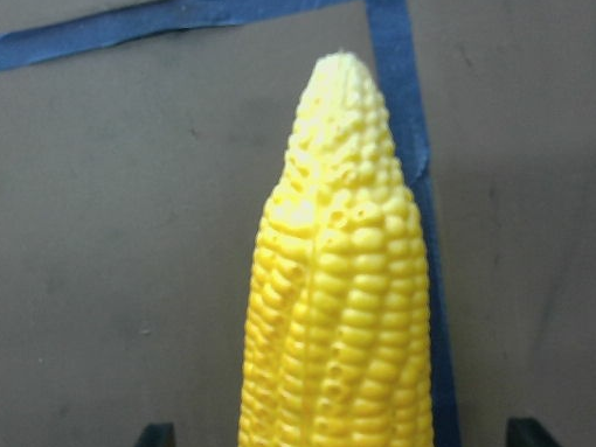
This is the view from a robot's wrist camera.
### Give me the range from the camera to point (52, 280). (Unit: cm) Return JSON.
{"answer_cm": 17.1}

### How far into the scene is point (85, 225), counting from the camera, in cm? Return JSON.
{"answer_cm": 16.6}

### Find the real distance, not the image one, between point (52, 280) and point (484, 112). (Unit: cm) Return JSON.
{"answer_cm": 13.8}

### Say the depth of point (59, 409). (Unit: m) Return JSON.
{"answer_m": 0.180}

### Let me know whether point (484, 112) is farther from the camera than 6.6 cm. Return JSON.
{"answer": true}

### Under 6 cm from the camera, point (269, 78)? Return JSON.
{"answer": false}

